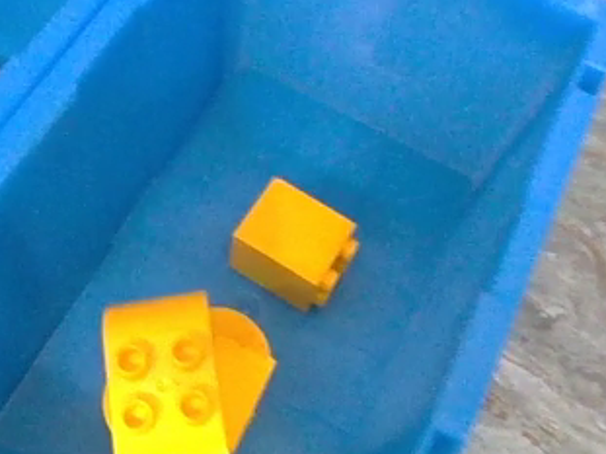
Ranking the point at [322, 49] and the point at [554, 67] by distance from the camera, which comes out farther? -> point at [322, 49]
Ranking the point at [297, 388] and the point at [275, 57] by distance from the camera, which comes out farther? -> point at [275, 57]
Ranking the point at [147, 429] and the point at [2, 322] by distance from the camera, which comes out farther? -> point at [2, 322]
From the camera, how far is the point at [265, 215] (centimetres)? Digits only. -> 29.9
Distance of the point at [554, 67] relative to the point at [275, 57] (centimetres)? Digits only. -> 12.6
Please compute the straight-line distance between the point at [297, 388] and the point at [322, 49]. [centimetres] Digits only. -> 14.6
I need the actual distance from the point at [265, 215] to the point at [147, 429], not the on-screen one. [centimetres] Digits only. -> 11.3
